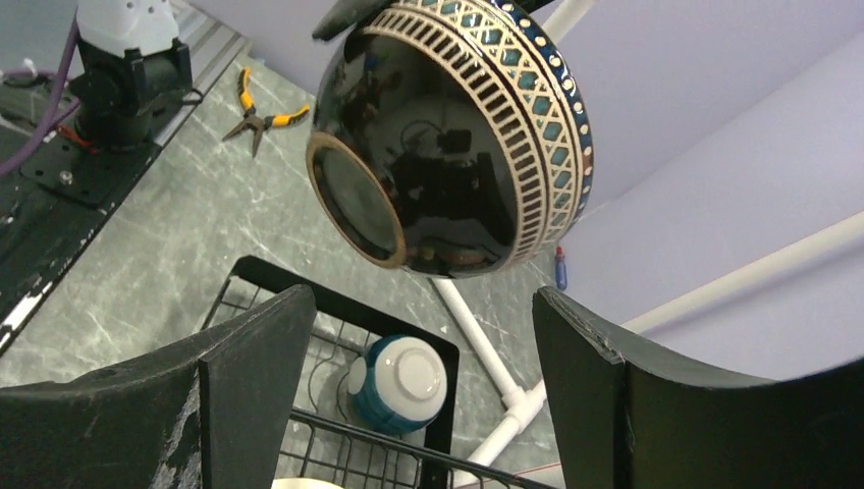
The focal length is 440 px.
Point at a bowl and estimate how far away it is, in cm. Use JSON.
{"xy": [451, 147], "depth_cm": 12.8}
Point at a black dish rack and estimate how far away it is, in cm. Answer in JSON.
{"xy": [334, 452], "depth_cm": 47.8}
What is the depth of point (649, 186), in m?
0.844
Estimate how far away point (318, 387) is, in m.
0.504
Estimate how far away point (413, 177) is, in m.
0.133
